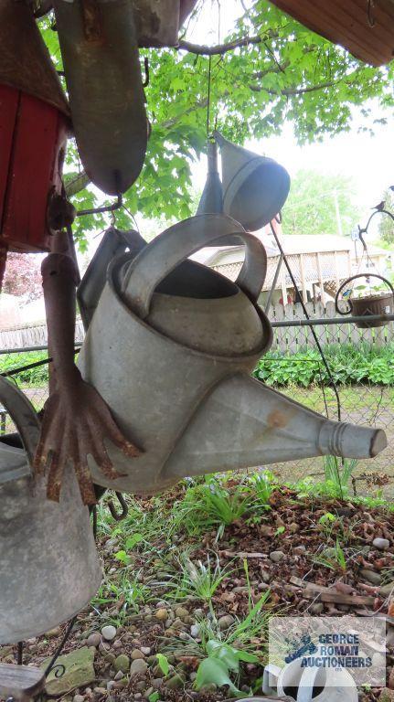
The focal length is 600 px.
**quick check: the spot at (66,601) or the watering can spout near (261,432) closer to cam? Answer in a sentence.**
Of the spot at (66,601) and the watering can spout near (261,432), the one in front from the camera's view is the watering can spout near (261,432).

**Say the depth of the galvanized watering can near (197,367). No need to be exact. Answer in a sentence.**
Looking through the camera, the galvanized watering can near (197,367) is about 619 millimetres away.

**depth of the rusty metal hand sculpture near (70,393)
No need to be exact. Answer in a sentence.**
Judging by eye, the rusty metal hand sculpture near (70,393) is 662 millimetres from the camera.

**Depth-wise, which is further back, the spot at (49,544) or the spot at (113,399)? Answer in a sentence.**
Between the spot at (113,399) and the spot at (49,544), the one that lies farther from the camera is the spot at (49,544).

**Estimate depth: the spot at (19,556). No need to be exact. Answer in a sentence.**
Along the camera's viewing axis, the spot at (19,556) is 820 millimetres out.

